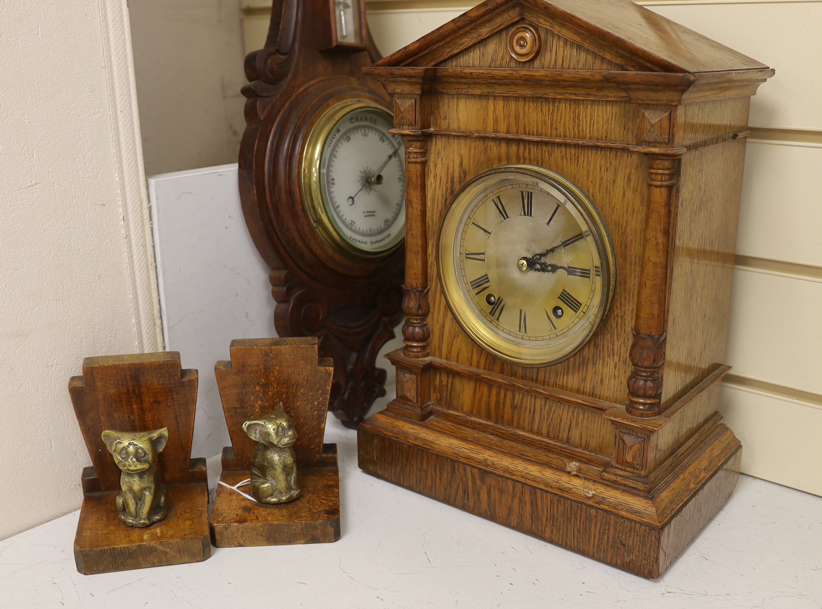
(1) 100 mm of clearance, enough for the clock dial seen at column 527, row 264? Yes or no?
Solution: No
(2) 200 mm of clearance, enough for the art deco wooden bookend seen at column 177, row 472? Yes or no?
Solution: Yes
(3) 23 mm of clearance, enough for the barometer needle seen at column 373, row 177? Yes or no?
Solution: Yes
(4) What's the span of the art deco wooden bookend seen at column 177, row 472 along its longest direction? Measure in millimeters.
Solution: Approx. 168 mm
(5) What's the end-to-end length of the brass dog figurine seen at column 138, row 475? Measure in millimeters.
Solution: Approx. 73 mm
(6) Okay, and how long is the stepped wooden base seen at column 555, row 487? Measure in millimeters.
Solution: Approx. 286 mm
(7) Tell me the distance between the camera and the clock dial seen at column 527, row 264. Measure in millimeters.
Solution: Approx. 928 mm
